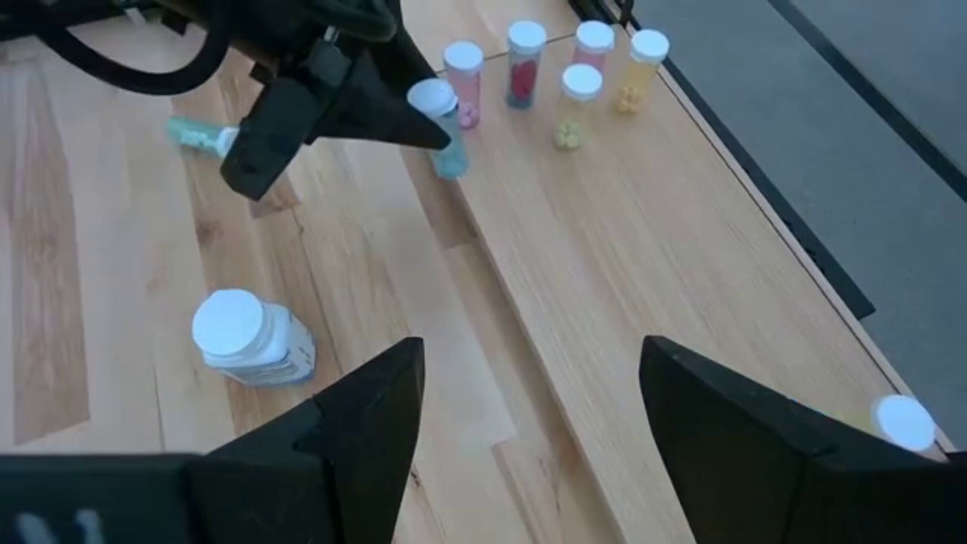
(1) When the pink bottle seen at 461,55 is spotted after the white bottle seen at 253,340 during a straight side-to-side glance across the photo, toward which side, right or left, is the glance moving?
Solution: right
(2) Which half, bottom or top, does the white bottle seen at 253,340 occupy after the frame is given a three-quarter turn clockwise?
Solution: bottom
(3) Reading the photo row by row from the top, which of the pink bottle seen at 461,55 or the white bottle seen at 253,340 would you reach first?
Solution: the pink bottle
